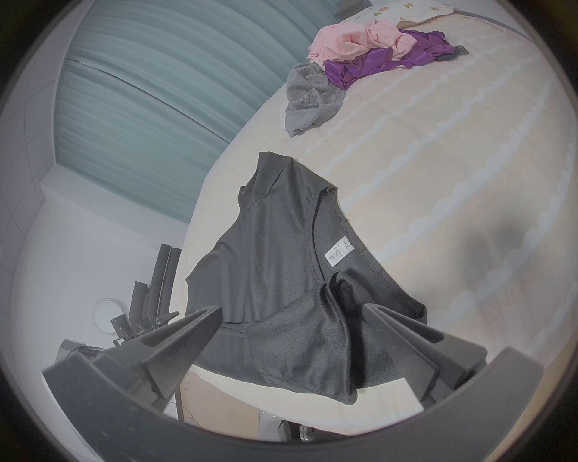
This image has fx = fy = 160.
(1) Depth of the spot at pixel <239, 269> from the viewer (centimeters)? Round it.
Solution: 30
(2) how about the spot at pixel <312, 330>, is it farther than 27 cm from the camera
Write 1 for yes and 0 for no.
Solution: 0
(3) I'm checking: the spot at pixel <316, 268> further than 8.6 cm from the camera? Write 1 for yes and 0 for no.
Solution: 1
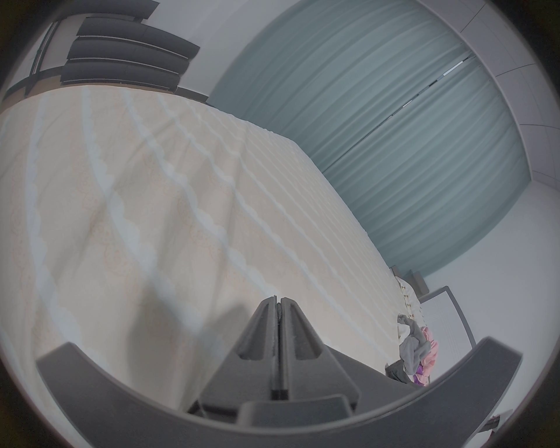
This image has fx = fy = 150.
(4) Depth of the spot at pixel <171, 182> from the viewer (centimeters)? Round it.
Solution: 14
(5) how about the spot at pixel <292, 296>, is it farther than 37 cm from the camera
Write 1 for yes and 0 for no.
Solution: 0
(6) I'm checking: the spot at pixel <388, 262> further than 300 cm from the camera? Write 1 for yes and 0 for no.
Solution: 0
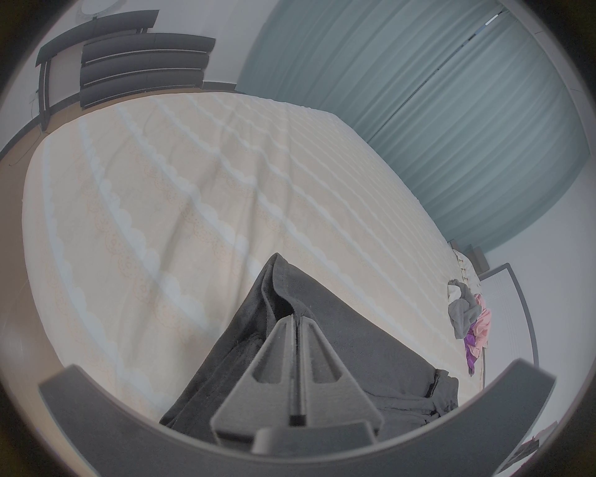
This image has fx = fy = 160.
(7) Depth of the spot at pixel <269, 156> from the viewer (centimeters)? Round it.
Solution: 28
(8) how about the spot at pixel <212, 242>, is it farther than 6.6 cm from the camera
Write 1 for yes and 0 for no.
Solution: 1
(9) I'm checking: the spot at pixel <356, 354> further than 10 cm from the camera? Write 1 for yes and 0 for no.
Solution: 1
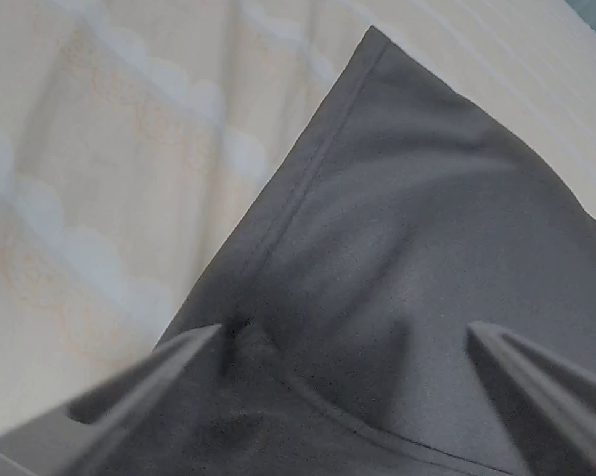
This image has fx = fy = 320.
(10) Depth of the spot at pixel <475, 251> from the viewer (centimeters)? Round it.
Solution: 16
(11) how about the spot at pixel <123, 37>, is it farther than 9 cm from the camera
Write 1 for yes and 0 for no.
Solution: 1
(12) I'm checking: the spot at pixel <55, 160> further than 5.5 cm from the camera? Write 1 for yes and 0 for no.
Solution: 1
